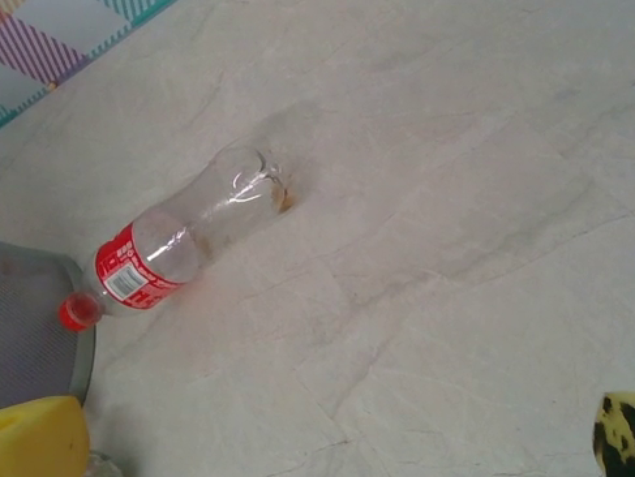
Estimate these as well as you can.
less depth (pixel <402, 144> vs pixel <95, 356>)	pixel <402, 144>
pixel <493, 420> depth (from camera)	262 mm
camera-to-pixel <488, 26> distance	307 mm
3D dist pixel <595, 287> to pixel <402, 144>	142 mm
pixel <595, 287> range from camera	246 mm
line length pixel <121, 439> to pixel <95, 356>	84 mm
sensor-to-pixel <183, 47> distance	490 mm
